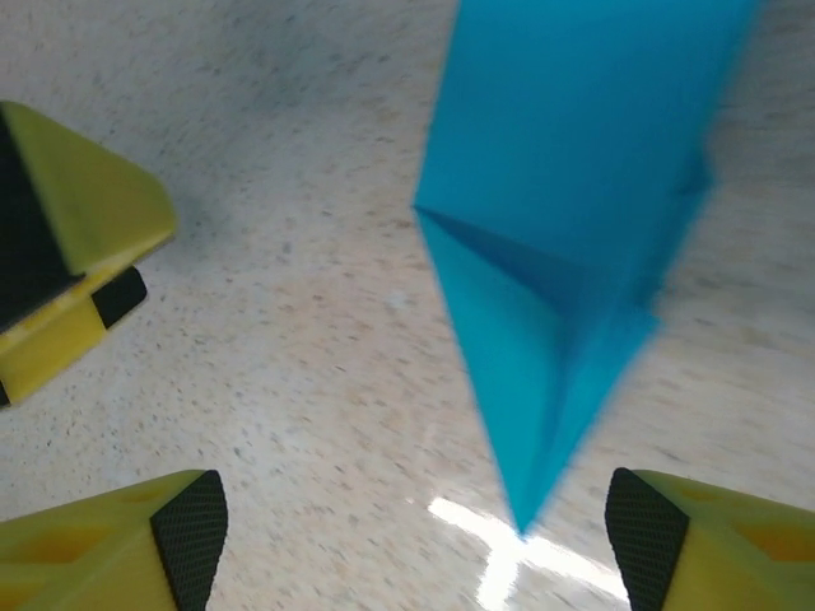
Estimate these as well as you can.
how much sideways and how much vertical for the gripper to target the turquoise paper plane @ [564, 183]
(in millimetres) right: 51 mm and up: 36 mm
How far must the end effector move forward until its tips are level with the turquoise paper plane? (in millimetres) 102 mm
